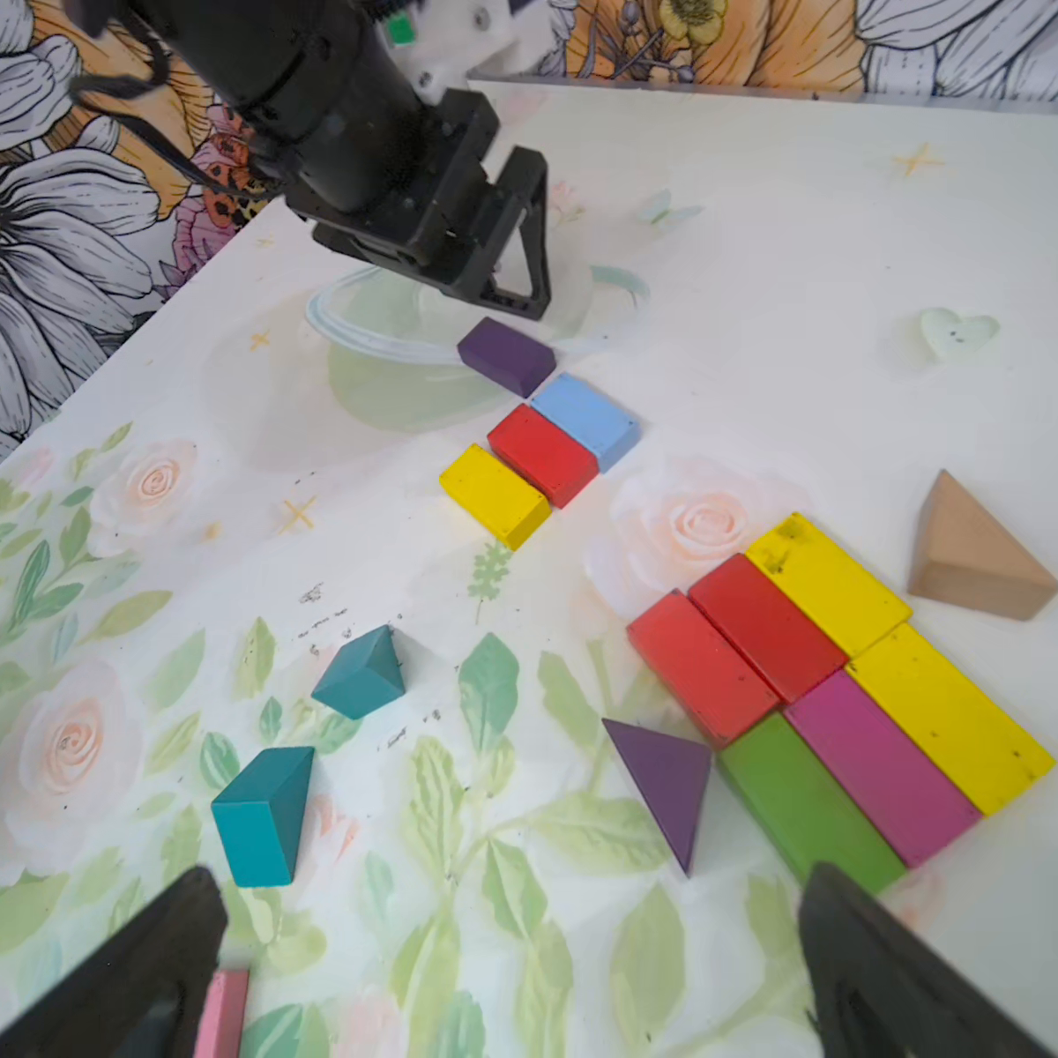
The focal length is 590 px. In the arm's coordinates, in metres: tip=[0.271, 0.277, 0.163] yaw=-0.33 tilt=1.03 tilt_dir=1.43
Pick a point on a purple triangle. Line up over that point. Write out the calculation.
Purple triangle: at (667, 762)
Spot straight below the gripper: (633, 916)
Error right in the picture ~ 0.020 m
Error up in the picture ~ 0.045 m
Picture right, in the arm's axes = (cos(yaw), sin(yaw)) = (cos(-0.33), sin(-0.33)) = (0.946, -0.324)
Picture up, in the arm's axes = (-sin(yaw), cos(yaw)) = (0.324, 0.946)
Move = error right * picture right + error up * picture up = 0.020 * (0.946, -0.324) + 0.045 * (0.324, 0.946) = (0.034, 0.036) m
New position = tip + move = (0.271, 0.277) + (0.034, 0.036) = (0.305, 0.313) m
Distance to move = sqrt(0.034**2 + 0.036**2) = 0.050 m
Lined up already (within 0.02 m)? 0.050 >= 0.02, so no
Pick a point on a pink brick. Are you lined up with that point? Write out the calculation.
Pink brick: at (908, 799)
Spot straight below the gripper: (633, 916)
Error right in the picture ~ 0.099 m
Error up in the picture ~ 0.033 m
Picture right, in the arm's axes = (cos(yaw), sin(yaw)) = (cos(-0.33), sin(-0.33)) = (0.946, -0.324)
Picture up, in the arm's axes = (-sin(yaw), cos(yaw)) = (0.324, 0.946)
Move = error right * picture right + error up * picture up = 0.099 * (0.946, -0.324) + 0.033 * (0.324, 0.946) = (0.104, -0.001) m
New position = tip + move = (0.271, 0.277) + (0.104, -0.001) = (0.375, 0.276) m
Distance to move = sqrt(0.104**2 + (-0.001)**2) = 0.104 m
Lined up (within 0.02 m)? 0.104 >= 0.02, so no
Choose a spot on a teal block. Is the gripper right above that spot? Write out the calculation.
Teal block: at (262, 802)
Spot straight below the gripper: (633, 916)
Error right in the picture ~ -0.152 m
Error up in the picture ~ 0.039 m
Picture right, in the arm's axes = (cos(yaw), sin(yaw)) = (cos(-0.33), sin(-0.33)) = (0.946, -0.324)
Picture up, in the arm's axes = (-sin(yaw), cos(yaw)) = (0.324, 0.946)
Move = error right * picture right + error up * picture up = -0.152 * (0.946, -0.324) + 0.039 * (0.324, 0.946) = (-0.131, 0.086) m
New position = tip + move = (0.271, 0.277) + (-0.131, 0.086) = (0.140, 0.363) m
Distance to move = sqrt((-0.131)**2 + 0.086**2) = 0.157 m
Lined up (within 0.02 m)? 0.157 >= 0.02, so no
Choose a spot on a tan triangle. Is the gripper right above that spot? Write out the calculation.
Tan triangle: at (973, 567)
Spot straight below the gripper: (633, 916)
Error right in the picture ~ 0.139 m
Error up in the picture ~ 0.105 m
Picture right, in the arm's axes = (cos(yaw), sin(yaw)) = (cos(-0.33), sin(-0.33)) = (0.946, -0.324)
Picture up, in the arm's axes = (-sin(yaw), cos(yaw)) = (0.324, 0.946)
Move = error right * picture right + error up * picture up = 0.139 * (0.946, -0.324) + 0.105 * (0.324, 0.946) = (0.166, 0.054) m
New position = tip + move = (0.271, 0.277) + (0.166, 0.054) = (0.437, 0.331) m
Distance to move = sqrt(0.166**2 + 0.054**2) = 0.175 m
Lined up (within 0.02 m)? 0.175 >= 0.02, so no
